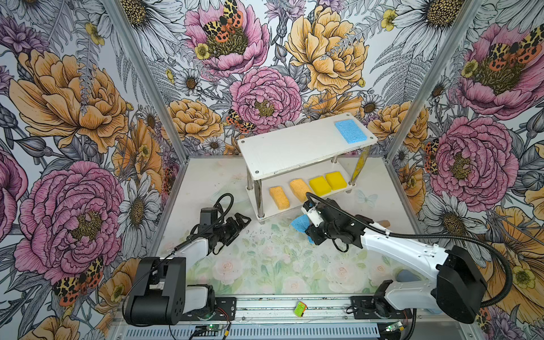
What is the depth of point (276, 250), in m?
0.895
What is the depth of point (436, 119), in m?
0.923
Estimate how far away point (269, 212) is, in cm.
94.9
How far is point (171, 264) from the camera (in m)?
0.455
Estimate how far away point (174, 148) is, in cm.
118.6
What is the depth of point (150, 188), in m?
0.963
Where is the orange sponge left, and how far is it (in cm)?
(277, 193), 96.5 cm
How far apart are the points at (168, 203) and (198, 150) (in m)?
0.342
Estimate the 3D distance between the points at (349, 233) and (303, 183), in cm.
44.1
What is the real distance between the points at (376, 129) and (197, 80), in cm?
92.5
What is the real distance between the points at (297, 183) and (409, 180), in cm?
59.2
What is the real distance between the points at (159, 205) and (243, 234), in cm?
44.0
